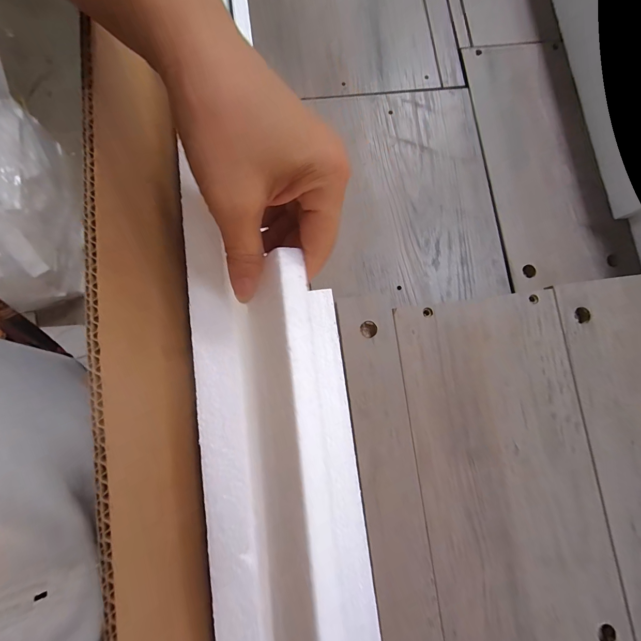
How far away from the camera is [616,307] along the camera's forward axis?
0.27m

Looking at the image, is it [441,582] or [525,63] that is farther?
[525,63]

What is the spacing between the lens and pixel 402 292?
1.052 feet

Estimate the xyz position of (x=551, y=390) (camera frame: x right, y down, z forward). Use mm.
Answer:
(197, 59, 263)

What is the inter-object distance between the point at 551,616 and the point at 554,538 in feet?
0.19

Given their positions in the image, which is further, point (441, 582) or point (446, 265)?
point (446, 265)

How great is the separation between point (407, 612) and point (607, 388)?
244mm

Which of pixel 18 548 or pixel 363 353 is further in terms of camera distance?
pixel 363 353

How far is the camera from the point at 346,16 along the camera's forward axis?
356 millimetres

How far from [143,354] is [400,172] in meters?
0.30

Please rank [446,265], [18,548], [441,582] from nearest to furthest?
1. [18,548]
2. [441,582]
3. [446,265]

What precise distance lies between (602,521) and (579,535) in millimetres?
23

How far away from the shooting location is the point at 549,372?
26.5 centimetres

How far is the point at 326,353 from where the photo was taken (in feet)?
0.85

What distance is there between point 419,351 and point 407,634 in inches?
8.28

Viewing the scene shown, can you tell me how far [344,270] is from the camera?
1.036ft

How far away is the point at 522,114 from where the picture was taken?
1.139 feet

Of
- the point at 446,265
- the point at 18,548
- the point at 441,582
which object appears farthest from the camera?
the point at 446,265

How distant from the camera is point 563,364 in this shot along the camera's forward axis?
269mm

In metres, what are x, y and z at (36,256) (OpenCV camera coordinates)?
(-0.807, -0.183, 0.919)

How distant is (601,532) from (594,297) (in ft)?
0.63

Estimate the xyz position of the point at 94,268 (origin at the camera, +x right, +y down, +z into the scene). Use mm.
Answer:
(-105, -25, 149)

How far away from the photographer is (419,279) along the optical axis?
32.3cm
